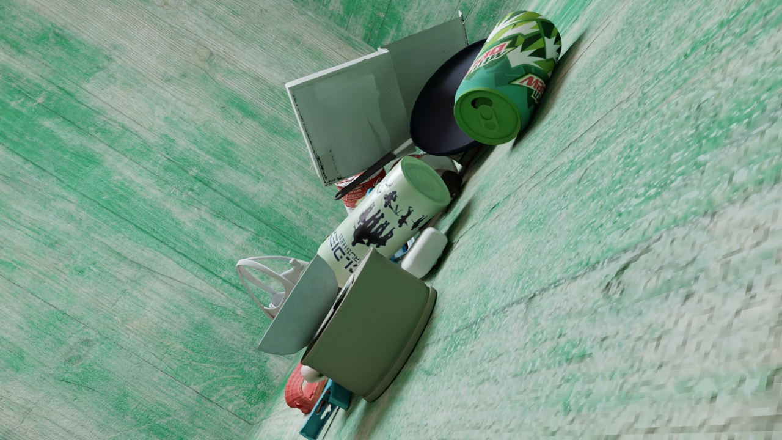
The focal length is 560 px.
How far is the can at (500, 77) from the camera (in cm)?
61.9
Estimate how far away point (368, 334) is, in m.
0.498
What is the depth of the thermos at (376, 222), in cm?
70.6
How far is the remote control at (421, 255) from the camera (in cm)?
64.0
